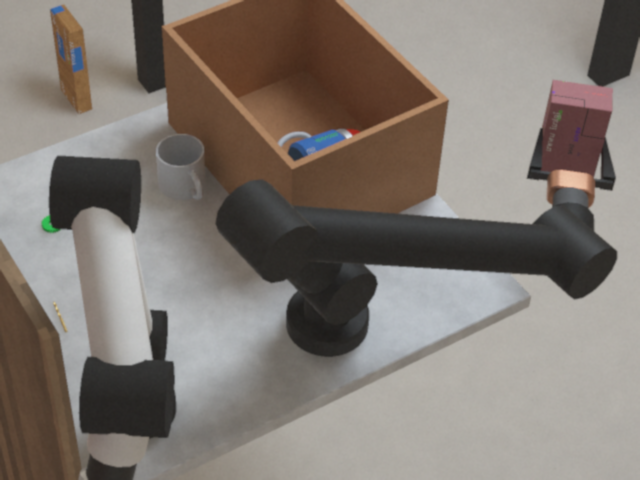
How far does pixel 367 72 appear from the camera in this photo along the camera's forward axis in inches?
94.62

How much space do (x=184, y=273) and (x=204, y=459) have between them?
34.9 cm

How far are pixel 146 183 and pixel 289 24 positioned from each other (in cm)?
39.1

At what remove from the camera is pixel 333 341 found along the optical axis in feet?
6.988

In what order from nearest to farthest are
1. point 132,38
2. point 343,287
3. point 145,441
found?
point 145,441, point 343,287, point 132,38

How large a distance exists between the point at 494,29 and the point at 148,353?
2.684m

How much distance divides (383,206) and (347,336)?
285mm

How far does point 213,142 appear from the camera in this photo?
2347 millimetres

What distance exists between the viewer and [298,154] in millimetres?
2269

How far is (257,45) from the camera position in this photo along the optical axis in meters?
2.482

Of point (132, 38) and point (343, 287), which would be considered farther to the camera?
point (132, 38)

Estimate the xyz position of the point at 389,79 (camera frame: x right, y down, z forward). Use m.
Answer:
(0.117, -0.270, 2.348)

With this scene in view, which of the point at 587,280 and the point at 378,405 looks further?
the point at 378,405

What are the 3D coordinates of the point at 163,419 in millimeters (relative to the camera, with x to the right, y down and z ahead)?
(-165, 189, 1469)

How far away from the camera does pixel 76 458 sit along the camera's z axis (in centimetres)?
184.2

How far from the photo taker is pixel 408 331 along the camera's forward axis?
7.194 feet

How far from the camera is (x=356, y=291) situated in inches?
81.71
